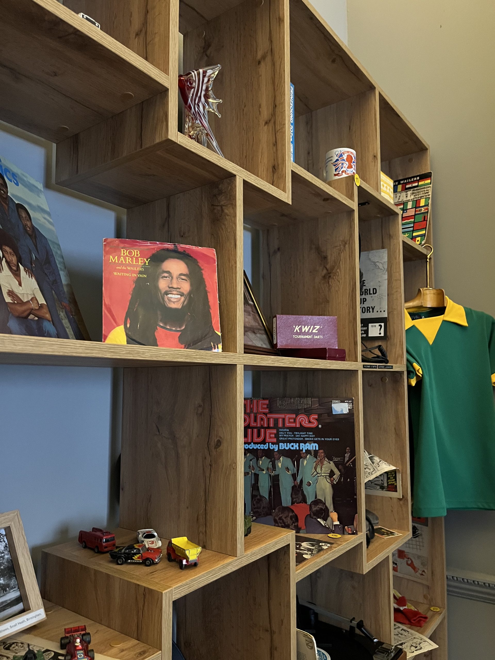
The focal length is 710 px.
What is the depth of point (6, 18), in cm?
101.9
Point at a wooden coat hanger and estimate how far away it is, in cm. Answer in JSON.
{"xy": [427, 294], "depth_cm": 209.8}
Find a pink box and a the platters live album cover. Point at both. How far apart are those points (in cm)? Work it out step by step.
Pink box: at (305, 332), depth ≈ 155.1 cm
The platters live album cover: at (300, 462), depth ≈ 156.6 cm
Gap across the image ≈ 28.8 cm
Depth gap = 156.6 - 155.1 = 1.5 cm
Distance = √(gap across the image² + depth gap²) = √(28.8² + 1.5²) = 28.8 cm
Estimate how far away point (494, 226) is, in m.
2.149
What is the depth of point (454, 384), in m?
2.038
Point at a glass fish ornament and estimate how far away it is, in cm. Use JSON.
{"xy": [200, 104], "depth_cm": 132.9}
